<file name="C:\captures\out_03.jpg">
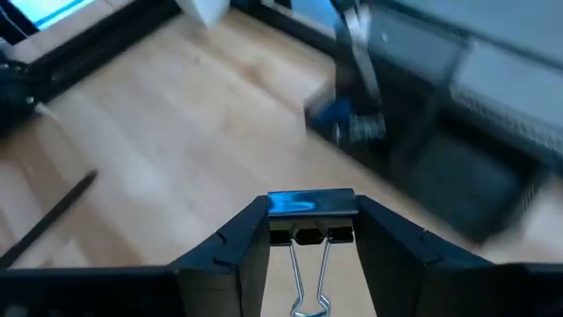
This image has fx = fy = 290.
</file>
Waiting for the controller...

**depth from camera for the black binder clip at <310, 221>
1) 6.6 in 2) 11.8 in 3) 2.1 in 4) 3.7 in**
4

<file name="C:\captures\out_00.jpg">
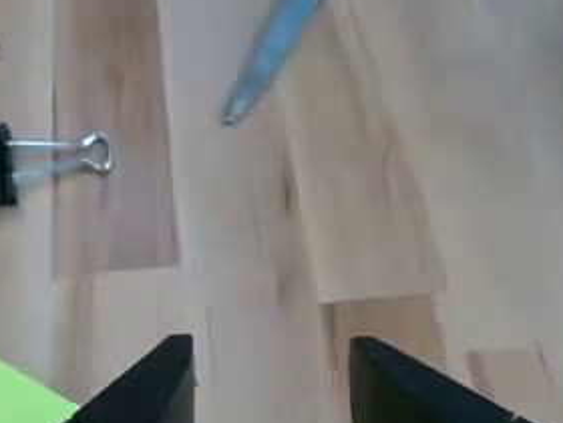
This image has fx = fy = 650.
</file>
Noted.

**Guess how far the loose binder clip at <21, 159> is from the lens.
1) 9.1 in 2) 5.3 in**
1

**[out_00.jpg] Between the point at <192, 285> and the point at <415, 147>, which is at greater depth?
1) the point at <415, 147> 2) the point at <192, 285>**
1

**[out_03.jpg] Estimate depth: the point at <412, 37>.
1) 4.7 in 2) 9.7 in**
2

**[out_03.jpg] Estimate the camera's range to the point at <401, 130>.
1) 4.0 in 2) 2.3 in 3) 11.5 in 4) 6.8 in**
3

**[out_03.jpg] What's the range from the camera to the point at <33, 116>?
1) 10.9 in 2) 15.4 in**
2

